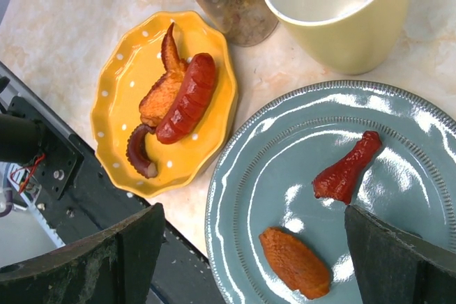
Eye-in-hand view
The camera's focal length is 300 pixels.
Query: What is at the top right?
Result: It is a pale yellow cup or similar container.
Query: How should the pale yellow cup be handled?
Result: Grip it gently by its sides and keep it upright, as it may be breakable.
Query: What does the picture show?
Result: A gripper is over a marbled surface with a yellow polka-dot plate and a larger grey-blue plate, both holding what look like toy food pieces, with a pale yellow cup nearby.
Query: Along the approach vector, what's the offset from the TCP to the grey-blue plate at <412, 181>?
Result: Approx. 5.0 centimetres.
